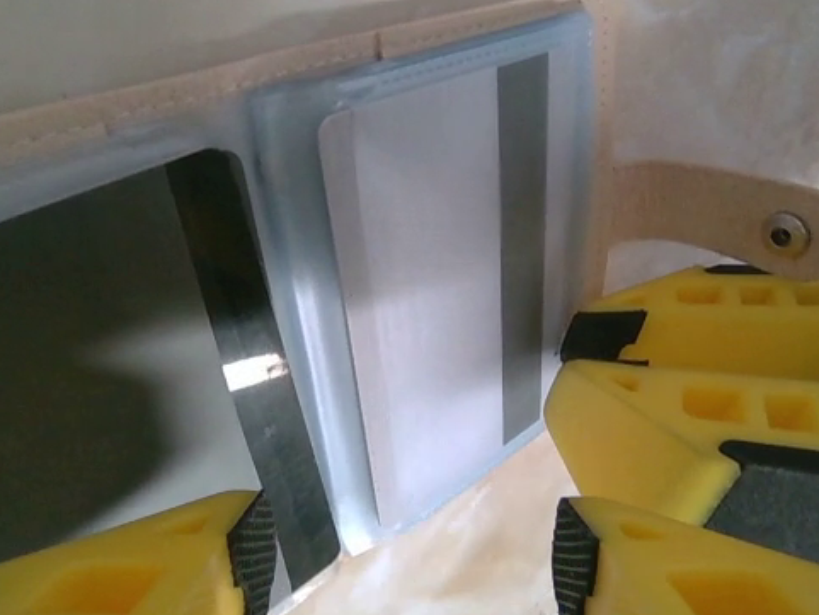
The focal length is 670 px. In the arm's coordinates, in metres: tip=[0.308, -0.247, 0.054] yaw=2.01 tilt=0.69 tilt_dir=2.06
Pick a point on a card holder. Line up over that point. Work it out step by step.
Card holder: pixel (472, 21)
Going straight down, the gripper lands at: (291, 414)
Gap right in the image ≈ 0.043 m
Gap up in the image ≈ 0.063 m
Image right, in the arm's axes = (cos(yaw), sin(yaw)) = (cos(2.01), sin(2.01)) = (-0.425, 0.905)
Image up, in the arm's axes = (-sin(yaw), cos(yaw)) = (-0.905, -0.425)
Move = gap right · image right + gap up · image up = 0.043 · (-0.425, 0.905) + 0.063 · (-0.905, -0.425) = (-0.075, 0.012) m
New position = tip + move = (0.308, -0.247) + (-0.075, 0.012) = (0.233, -0.235) m
Distance to move = √((-0.075)² + 0.012²) = 0.076 m
Already lined up (within 0.02 m)? 0.076 ≥ 0.02, so no
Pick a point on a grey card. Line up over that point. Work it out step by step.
Grey card: pixel (421, 312)
Going straight down, the gripper lands at: (291, 414)
Gap right in the image ≈ 0.027 m
Gap up in the image ≈ 0.013 m
Image right, in the arm's axes = (cos(yaw), sin(yaw)) = (cos(2.01), sin(2.01)) = (-0.425, 0.905)
Image up, in the arm's axes = (-sin(yaw), cos(yaw)) = (-0.905, -0.425)
Move = gap right · image right + gap up · image up = 0.027 · (-0.425, 0.905) + 0.013 · (-0.905, -0.425) = (-0.023, 0.019) m
New position = tip + move = (0.308, -0.247) + (-0.023, 0.019) = (0.285, -0.228) m
Distance to move = √((-0.023)² + 0.019²) = 0.030 m
Already lined up (within 0.02 m)? 0.030 ≥ 0.02, so no
